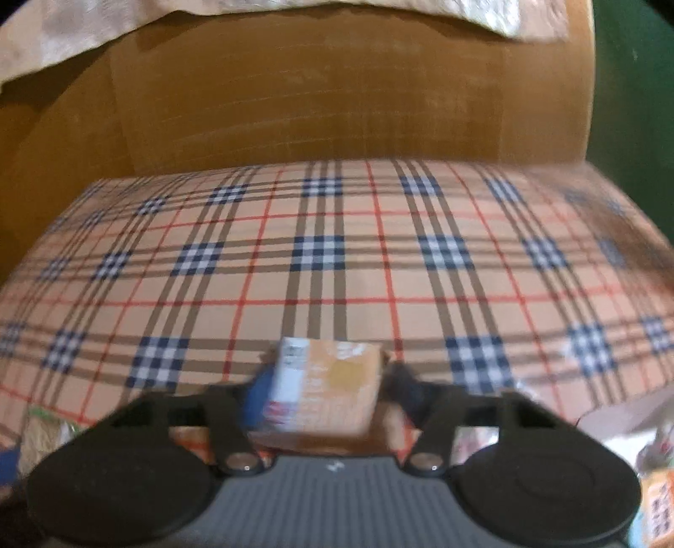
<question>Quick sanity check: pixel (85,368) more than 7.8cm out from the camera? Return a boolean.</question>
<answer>true</answer>
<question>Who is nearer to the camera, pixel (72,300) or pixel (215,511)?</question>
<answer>pixel (215,511)</answer>
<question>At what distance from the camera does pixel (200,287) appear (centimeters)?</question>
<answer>21.6cm</answer>
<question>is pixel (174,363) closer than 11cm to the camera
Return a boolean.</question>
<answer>false</answer>
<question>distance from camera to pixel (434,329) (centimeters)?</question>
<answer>18.8cm</answer>
